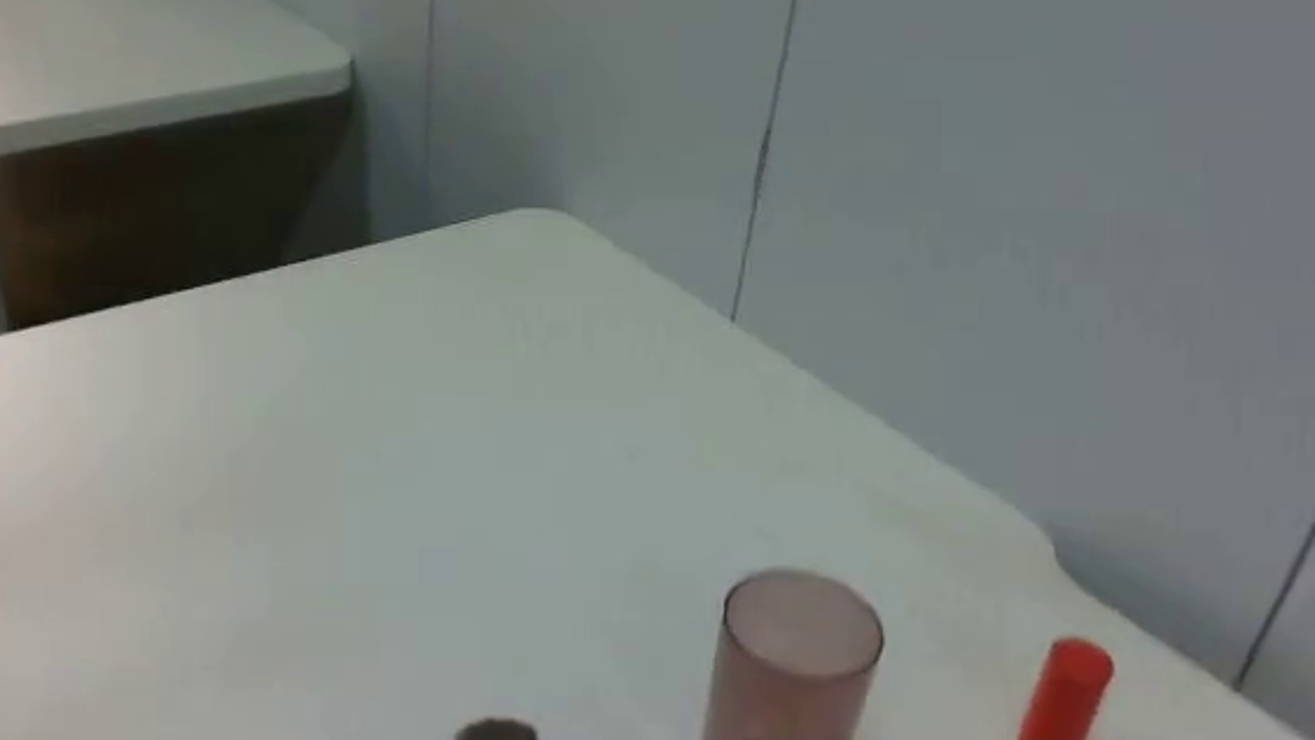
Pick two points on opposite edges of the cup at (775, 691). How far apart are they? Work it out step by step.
Actual span ≈ 6.4 cm
Edges: (712, 681), (862, 706)
Span in the image = √((862 - 712)² + (706 - 681)²) = 152 px
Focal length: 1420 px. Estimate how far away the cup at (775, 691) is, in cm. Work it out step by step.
Distance from the camera = focal length × actual span / span in the image = 1420 × 6.4 / 152 = 59.8 cm
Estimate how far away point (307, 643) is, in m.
0.711
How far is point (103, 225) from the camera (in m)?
1.980
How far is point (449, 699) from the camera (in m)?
0.689
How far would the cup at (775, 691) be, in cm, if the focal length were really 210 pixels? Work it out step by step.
Distance from the camera = focal length × actual span / span in the image = 210 × 6.4 / 152 = 8.8 cm
